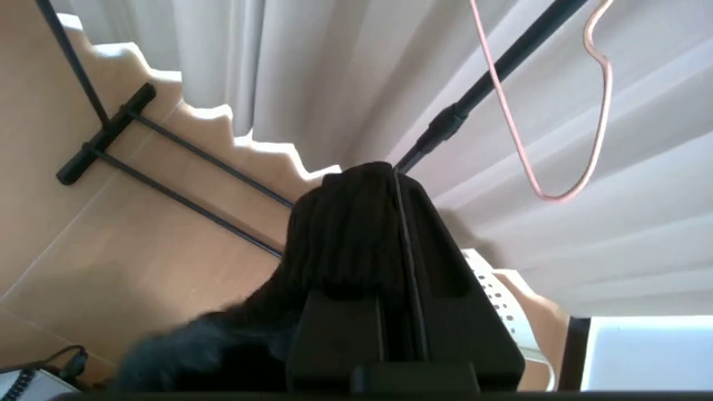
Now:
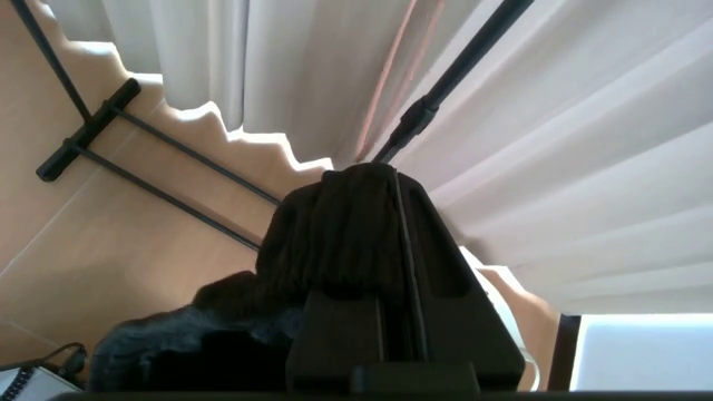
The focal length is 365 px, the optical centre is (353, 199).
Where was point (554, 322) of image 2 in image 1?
[563, 324]
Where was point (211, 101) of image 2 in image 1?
[225, 104]
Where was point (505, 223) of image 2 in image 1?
[516, 226]
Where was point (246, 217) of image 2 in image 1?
[261, 220]
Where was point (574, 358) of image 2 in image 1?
[583, 360]
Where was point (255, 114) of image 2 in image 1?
[265, 120]
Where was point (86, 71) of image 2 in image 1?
[104, 76]
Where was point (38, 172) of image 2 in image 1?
[58, 175]
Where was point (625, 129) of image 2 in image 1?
[640, 134]
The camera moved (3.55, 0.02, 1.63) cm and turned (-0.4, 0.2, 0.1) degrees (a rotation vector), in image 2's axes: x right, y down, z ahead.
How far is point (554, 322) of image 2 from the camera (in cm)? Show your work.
In image 1: (563, 324)
Lens distortion: small
Corrected for the turn = (563, 324) rotated by (0.4, -0.2, -0.1) degrees = (561, 321)
Disparity in x = 561 - 554 = 7 px, too small to triangulate
Depth by eye ≈ 139.1 cm
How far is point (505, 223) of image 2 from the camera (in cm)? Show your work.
In image 1: (516, 226)
Lens distortion: small
Corrected for the turn = (516, 226) rotated by (0.4, -0.2, -0.1) degrees = (514, 223)
Disparity in x = 514 - 505 = 9 px, too small to triangulate
Depth by eye ≈ 103.9 cm
